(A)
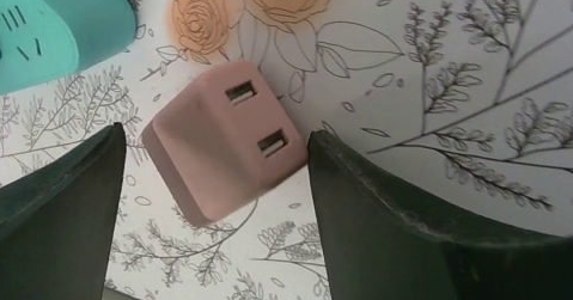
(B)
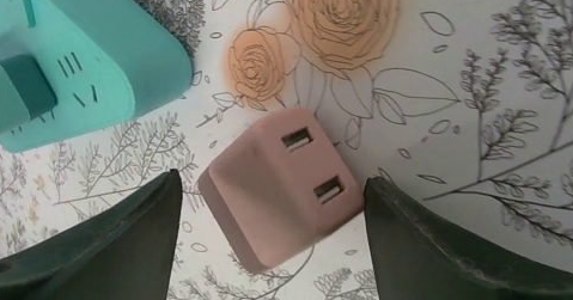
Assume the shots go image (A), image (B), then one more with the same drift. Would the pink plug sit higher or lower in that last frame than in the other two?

Lower.

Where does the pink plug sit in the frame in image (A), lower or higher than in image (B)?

Higher.

